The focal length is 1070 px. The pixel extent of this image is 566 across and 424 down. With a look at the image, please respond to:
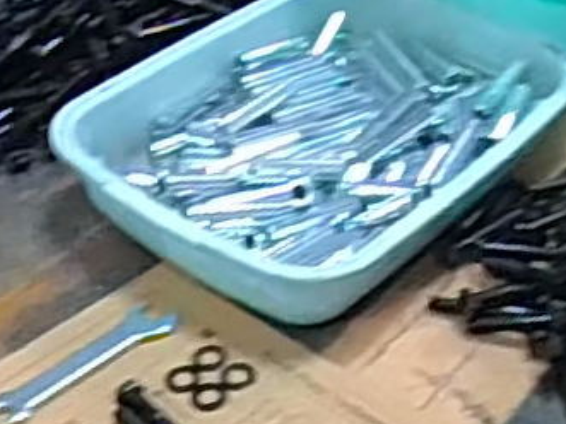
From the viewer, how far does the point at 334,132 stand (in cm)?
74.4

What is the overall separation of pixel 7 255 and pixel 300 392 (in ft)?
0.72

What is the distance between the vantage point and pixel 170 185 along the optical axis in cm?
66.6

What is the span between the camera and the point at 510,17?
78.9cm

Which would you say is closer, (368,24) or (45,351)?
(45,351)

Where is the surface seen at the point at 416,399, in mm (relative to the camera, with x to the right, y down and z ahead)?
(70, 98, 569)

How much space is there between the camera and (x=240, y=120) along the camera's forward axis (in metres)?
0.74

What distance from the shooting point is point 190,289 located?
63.4cm

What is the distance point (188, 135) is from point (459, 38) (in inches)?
8.71

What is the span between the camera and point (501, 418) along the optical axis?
56.4 centimetres

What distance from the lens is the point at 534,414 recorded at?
56.8 cm

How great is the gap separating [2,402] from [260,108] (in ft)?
0.94

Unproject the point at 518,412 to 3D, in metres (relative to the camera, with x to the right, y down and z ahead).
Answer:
(0.123, 0.105, 0.568)

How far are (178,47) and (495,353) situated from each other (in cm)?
30.5

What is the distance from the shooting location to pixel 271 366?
1.888 ft

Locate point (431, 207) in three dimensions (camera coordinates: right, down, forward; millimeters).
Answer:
(87, -3, 628)

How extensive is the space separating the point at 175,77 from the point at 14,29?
157mm

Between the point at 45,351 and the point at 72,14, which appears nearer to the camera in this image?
the point at 45,351

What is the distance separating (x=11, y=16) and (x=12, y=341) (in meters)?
0.32

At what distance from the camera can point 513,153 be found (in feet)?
2.21
